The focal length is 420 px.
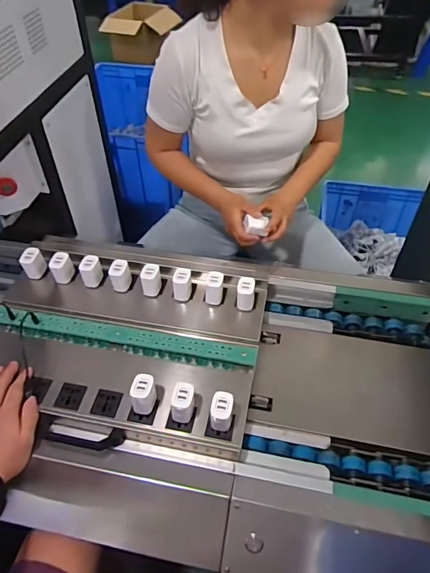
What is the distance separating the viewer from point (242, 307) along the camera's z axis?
30.74 inches

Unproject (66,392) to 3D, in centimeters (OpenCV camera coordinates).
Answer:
(-23.6, 16.9, 67.5)

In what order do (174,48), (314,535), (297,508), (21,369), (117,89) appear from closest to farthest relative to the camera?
(297,508)
(21,369)
(174,48)
(314,535)
(117,89)

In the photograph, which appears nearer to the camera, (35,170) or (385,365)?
(385,365)

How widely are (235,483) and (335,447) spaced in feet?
0.57

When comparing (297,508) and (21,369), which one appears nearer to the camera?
(297,508)

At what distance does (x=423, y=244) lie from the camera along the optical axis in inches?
39.15

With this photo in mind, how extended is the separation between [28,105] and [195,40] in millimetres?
343

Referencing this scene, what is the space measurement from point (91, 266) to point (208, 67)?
17.23 inches

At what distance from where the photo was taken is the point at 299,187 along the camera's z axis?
927 mm

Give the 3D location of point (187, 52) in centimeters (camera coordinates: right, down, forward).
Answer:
(-5.0, -43.5, 79.0)

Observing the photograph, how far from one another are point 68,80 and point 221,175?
1.289 feet

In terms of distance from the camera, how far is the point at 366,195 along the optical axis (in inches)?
67.01

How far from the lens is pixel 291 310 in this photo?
837 millimetres

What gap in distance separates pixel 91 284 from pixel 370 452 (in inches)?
22.10

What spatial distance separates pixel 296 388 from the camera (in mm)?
792

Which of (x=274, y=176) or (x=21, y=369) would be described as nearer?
(x=21, y=369)

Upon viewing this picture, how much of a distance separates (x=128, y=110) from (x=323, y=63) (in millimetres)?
1029

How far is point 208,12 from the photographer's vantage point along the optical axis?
0.76 meters

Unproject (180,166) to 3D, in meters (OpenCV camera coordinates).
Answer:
(-0.076, -0.261, 0.923)

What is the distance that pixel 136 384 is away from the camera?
0.62 meters

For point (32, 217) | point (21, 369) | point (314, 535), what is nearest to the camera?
point (21, 369)

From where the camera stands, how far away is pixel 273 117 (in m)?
0.87
